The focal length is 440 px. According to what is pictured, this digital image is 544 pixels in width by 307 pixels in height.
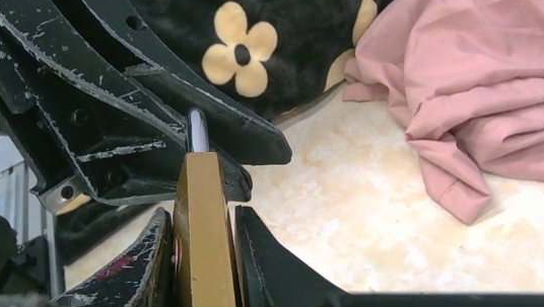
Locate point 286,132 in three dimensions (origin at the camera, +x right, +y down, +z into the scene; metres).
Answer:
(0.018, -0.029, 0.599)

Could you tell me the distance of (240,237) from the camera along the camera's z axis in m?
0.113

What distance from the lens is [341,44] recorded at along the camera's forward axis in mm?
587

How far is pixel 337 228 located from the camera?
474 mm

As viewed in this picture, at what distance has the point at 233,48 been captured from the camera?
515 mm

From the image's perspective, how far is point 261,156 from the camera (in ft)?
0.518

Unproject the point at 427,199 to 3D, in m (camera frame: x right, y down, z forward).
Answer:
(0.159, 0.047, 0.471)

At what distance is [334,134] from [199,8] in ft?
0.747

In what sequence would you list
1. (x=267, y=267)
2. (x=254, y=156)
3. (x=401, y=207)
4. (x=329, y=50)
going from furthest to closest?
(x=329, y=50) > (x=401, y=207) > (x=254, y=156) > (x=267, y=267)

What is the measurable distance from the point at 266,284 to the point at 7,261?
0.479 metres

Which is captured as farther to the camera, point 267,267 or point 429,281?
point 429,281

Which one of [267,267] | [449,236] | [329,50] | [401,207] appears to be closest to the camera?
[267,267]

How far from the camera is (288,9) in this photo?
52.2 centimetres

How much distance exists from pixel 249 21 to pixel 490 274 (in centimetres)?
35.5

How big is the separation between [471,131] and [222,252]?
422 millimetres

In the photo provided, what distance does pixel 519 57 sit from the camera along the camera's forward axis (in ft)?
1.660

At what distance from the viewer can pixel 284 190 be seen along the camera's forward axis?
1.734ft

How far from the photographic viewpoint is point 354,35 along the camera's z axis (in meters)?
0.586

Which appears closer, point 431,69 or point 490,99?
point 490,99

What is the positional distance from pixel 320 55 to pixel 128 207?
1.046 ft

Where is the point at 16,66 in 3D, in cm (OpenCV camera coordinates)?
(-9.7, -3.3, 15.7)

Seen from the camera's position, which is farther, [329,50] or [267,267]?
[329,50]

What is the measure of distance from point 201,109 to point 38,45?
6.2cm
